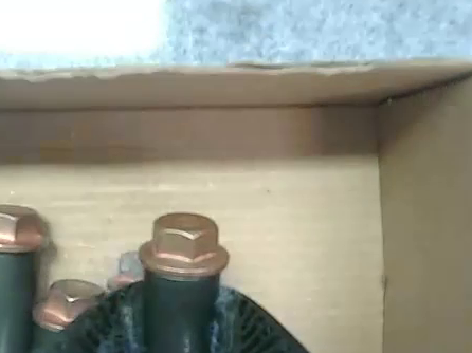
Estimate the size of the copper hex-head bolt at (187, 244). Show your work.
Actual span ≈ 1.8 cm
Edge pixels: (146, 242), (223, 247)
Span in pixels = √((223 − 146)² + (247 − 242)²) = 77 px
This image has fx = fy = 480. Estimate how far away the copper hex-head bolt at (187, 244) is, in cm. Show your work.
Distance from the camera = focal length × actual span / span in pixels = 480 × 1.8 / 77 = 11.2 cm
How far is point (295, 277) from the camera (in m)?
0.14
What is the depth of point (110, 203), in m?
0.14
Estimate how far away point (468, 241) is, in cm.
10.7
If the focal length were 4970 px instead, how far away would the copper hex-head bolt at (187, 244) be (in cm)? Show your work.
Distance from the camera = focal length × actual span / span in pixels = 4970 × 1.8 / 77 = 116.2 cm
